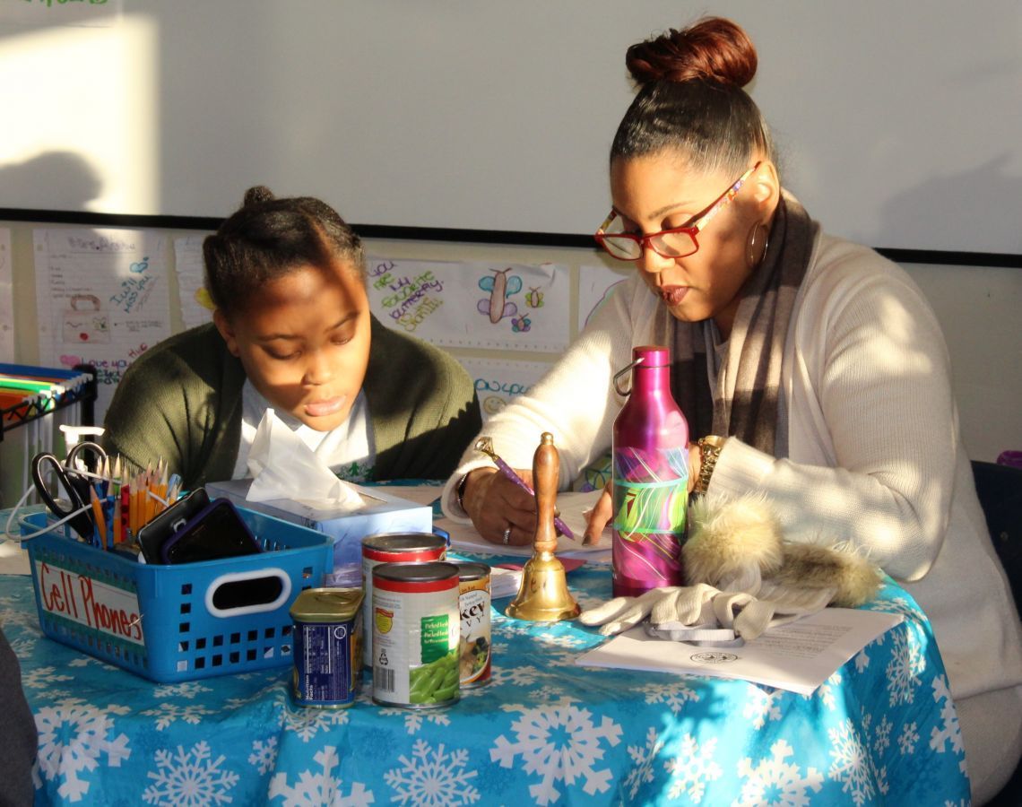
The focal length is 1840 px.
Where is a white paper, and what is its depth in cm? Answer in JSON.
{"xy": [757, 656], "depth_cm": 164.3}
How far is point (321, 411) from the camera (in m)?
2.686
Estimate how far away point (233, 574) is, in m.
1.596
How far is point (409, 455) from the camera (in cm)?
275.2
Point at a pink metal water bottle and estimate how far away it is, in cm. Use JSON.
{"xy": [648, 479], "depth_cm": 176.3}
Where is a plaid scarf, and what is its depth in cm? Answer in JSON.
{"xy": [749, 344], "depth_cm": 228.5}
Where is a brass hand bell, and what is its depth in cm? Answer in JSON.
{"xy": [544, 560], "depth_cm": 177.1}
